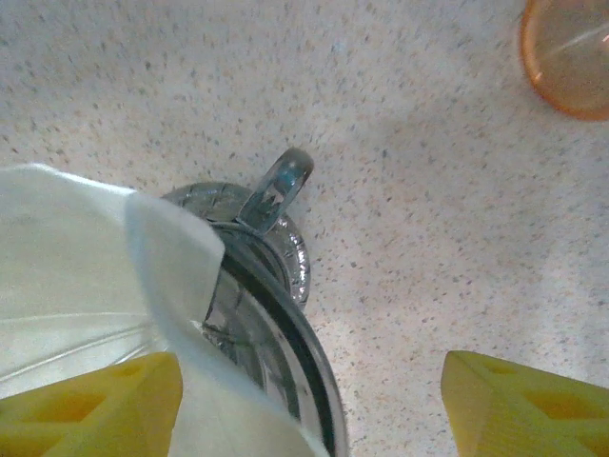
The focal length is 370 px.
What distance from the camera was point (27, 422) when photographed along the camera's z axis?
0.205ft

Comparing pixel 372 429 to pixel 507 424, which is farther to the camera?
pixel 372 429

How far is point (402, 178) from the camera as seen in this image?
243 mm

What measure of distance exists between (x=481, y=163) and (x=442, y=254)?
66mm

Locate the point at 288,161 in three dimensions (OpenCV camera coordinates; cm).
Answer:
(-0.7, -3.1, 16.3)

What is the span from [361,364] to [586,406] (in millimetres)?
194

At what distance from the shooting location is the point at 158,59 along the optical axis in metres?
0.23

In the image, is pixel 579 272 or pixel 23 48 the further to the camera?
pixel 579 272

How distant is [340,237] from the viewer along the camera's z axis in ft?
0.80

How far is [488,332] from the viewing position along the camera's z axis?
25.6 cm

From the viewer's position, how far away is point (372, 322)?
24.9 centimetres

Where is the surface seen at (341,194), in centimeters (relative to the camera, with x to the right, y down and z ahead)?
(2.3, -2.4, 24.0)

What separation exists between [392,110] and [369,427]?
0.700ft

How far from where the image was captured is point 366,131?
0.783ft

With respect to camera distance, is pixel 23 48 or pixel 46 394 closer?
pixel 46 394

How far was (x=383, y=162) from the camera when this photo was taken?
241 millimetres

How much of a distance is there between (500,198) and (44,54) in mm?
299
